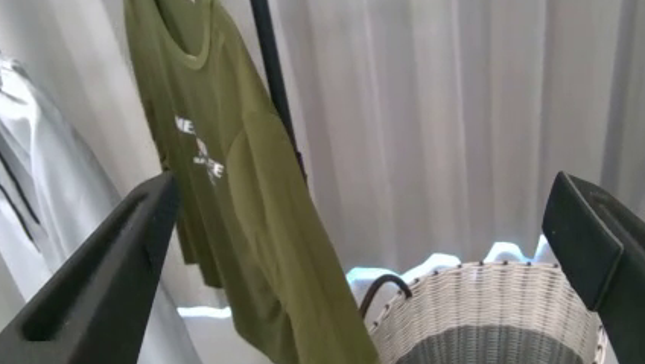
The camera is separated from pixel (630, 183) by 5.0 feet.
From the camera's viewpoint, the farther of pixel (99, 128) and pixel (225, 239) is pixel (99, 128).
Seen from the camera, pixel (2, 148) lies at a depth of 1.8 feet.
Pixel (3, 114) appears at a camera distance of 1.6 feet.
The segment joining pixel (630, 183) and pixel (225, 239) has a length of 4.5 feet.
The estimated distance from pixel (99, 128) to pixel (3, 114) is 2.6 feet.
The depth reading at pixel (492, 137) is 4.5 feet.
